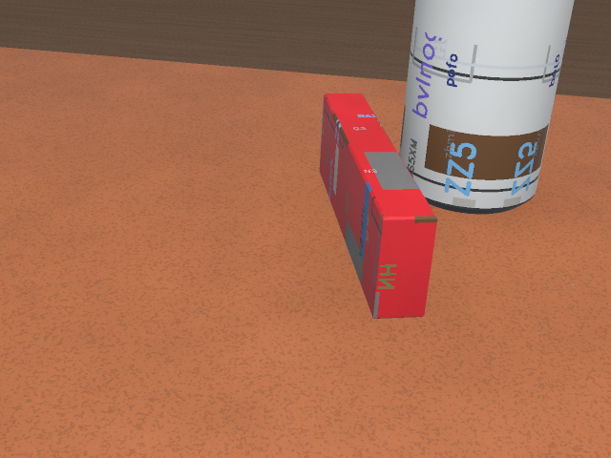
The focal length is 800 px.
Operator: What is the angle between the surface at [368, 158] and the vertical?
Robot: 90°
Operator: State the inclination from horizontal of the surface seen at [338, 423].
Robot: 0°
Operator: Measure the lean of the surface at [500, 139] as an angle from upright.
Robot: 0°
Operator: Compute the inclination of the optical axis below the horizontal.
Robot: 28°
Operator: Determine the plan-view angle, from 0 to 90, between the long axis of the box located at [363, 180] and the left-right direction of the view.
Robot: 82°
